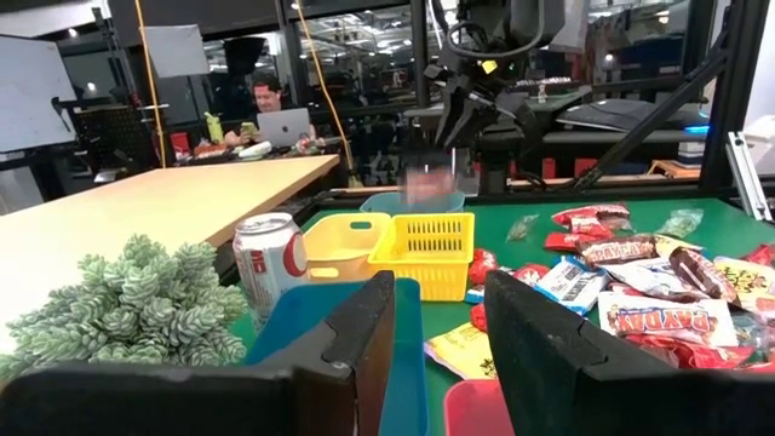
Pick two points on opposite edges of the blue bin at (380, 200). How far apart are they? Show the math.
True size ~ 16.2 cm
Opposite edges: (363, 204), (463, 204)
Size in pixels = 463 - 363 = 100 px
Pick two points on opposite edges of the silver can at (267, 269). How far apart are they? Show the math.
True size ~ 6.3 cm
Opposite edges: (241, 277), (307, 259)
Size in pixels = sqrt((307 - 241)**2 + (277 - 259)**2) = 68 px
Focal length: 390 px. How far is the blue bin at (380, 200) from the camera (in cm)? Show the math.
Depth = focal length * true size / size in pixels = 390 * 16.2 / 100 = 63.2 cm
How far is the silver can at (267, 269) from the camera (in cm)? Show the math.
Depth = focal length * true size / size in pixels = 390 * 6.3 / 68 = 36.1 cm
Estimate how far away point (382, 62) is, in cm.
334.5
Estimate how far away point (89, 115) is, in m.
2.142
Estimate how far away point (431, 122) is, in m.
1.185
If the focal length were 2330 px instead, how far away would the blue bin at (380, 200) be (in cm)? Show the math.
Depth = focal length * true size / size in pixels = 2330 * 16.2 / 100 = 377.5 cm
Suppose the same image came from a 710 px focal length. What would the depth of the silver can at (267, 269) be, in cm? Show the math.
Depth = focal length * true size / size in pixels = 710 * 6.3 / 68 = 65.8 cm
